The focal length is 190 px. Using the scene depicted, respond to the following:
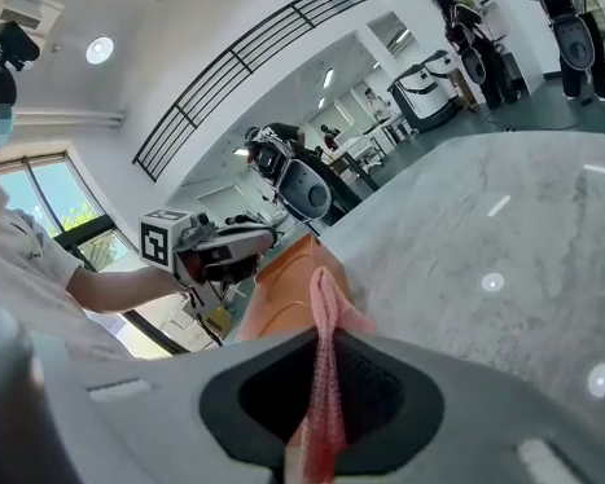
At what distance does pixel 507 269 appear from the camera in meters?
0.112

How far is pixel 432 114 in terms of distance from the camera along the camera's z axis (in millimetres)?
2324

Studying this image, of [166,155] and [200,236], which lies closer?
[200,236]

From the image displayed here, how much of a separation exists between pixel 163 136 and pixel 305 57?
316.1 centimetres

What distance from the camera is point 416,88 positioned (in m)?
2.190

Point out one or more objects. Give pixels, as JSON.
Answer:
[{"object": "cloth", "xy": [323, 386]}, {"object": "box", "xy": [281, 293]}]

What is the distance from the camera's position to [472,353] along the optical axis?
0.100 m

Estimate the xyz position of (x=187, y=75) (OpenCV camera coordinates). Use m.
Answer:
(-2.363, -3.160, 2.851)

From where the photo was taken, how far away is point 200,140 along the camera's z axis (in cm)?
339.1

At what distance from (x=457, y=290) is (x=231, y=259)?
263 millimetres

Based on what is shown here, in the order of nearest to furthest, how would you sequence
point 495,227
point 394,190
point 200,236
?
1. point 495,227
2. point 200,236
3. point 394,190

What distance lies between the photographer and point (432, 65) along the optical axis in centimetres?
204.8

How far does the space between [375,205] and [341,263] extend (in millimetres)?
167

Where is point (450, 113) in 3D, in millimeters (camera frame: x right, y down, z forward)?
(2311, -2071, 2226)

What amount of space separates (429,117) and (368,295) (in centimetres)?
353.4

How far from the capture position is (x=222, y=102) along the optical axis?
3.082 metres

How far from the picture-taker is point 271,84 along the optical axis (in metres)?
2.913

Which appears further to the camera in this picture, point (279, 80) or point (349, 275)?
point (279, 80)
